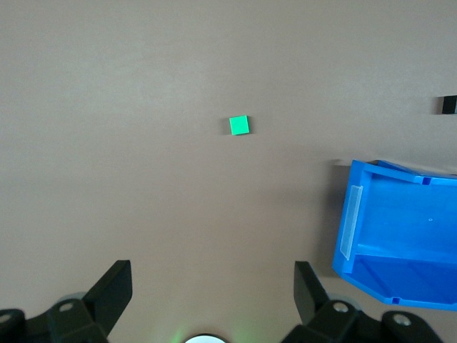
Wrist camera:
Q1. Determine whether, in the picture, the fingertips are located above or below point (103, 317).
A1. above

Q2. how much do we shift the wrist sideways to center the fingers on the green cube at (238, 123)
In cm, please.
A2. 2.6 centimetres to the right

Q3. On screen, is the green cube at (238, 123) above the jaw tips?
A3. yes

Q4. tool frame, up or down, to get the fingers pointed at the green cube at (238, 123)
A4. up

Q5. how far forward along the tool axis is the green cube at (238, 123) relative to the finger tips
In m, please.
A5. roughly 0.396 metres

